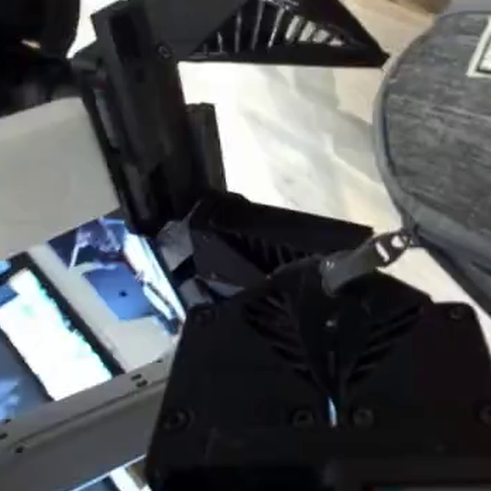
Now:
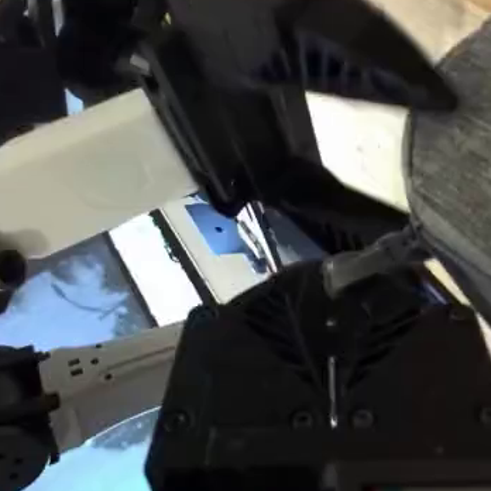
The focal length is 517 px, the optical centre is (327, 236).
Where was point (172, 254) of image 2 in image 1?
[72, 327]
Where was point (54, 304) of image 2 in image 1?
out of view
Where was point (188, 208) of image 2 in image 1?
[87, 275]
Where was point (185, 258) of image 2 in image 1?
[87, 330]
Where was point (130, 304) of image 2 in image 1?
[23, 390]
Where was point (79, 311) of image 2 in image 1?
out of view
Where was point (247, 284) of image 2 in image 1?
[158, 347]
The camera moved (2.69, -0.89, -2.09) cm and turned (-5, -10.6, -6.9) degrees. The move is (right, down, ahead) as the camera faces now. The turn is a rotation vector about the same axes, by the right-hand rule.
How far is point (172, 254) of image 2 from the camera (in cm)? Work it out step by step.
Same point in image 1: (72, 327)
Lens distortion: small
With the camera's turn undone = (72, 327) rotated by (5, 10.6, 6.9) degrees = (178, 253)
Disparity in x = 178 - 172 = 6 px, too small to triangulate
Depth: about 266.3 cm
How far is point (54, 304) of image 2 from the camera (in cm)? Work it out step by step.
Same point in image 1: out of view, so can't triangulate
Depth: about 303.6 cm
